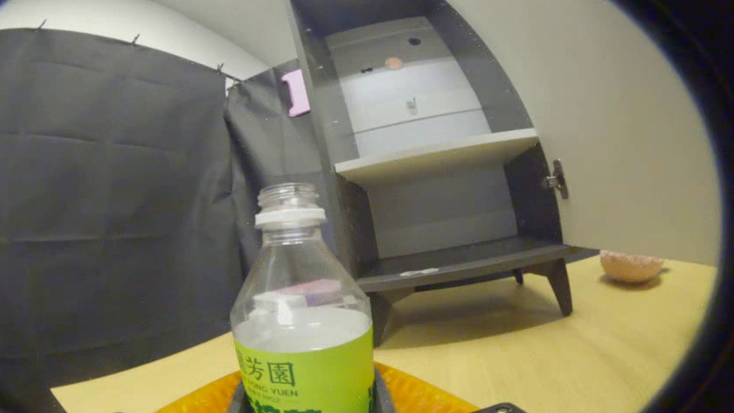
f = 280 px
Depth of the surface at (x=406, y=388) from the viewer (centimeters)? about 10.2 cm
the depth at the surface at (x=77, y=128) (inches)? about 20.9 in
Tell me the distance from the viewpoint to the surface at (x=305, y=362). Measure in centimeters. about 8.2 cm
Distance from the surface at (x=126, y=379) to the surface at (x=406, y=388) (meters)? about 0.543 m
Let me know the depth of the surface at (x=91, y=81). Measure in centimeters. about 57.4 cm
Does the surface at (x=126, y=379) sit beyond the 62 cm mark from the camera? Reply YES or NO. NO
